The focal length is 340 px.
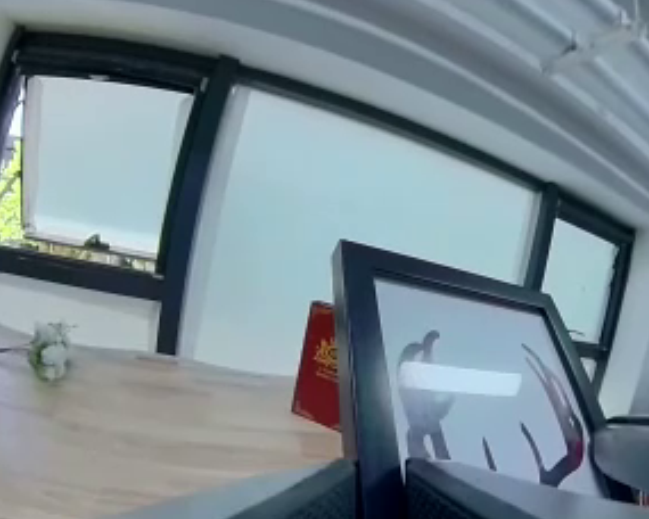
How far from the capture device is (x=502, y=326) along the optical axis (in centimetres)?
14.5

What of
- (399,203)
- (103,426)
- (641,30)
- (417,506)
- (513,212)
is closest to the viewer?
(417,506)

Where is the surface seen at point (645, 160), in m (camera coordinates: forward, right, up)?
(1.314, 1.645, 0.568)

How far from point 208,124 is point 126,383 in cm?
90.7

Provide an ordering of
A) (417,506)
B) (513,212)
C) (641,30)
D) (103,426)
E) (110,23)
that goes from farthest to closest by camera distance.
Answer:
(513,212) > (110,23) > (641,30) > (103,426) > (417,506)

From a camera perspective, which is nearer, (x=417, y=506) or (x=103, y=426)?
(x=417, y=506)

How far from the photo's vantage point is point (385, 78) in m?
1.117

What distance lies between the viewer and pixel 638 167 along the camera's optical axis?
55.03 inches

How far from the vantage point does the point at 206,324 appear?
4.365ft

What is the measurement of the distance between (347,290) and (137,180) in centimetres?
143.7

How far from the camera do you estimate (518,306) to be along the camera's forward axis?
6.20 inches

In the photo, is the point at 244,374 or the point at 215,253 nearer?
the point at 244,374

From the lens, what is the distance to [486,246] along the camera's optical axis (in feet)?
5.241

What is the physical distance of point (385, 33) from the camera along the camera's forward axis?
3.504 feet

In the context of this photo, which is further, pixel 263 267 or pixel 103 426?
pixel 263 267

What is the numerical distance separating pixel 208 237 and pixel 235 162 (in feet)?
1.017

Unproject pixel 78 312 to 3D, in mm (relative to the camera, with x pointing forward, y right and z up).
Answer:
(1185, -945, -185)

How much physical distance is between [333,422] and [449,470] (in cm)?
68.8

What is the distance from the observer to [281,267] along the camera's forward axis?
1.386 metres

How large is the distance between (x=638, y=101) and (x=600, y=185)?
509 millimetres

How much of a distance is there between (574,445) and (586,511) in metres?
0.093

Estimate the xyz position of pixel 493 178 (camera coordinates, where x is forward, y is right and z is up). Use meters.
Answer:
(1.587, 0.838, 0.425)

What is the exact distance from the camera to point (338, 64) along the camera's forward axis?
110.3 cm
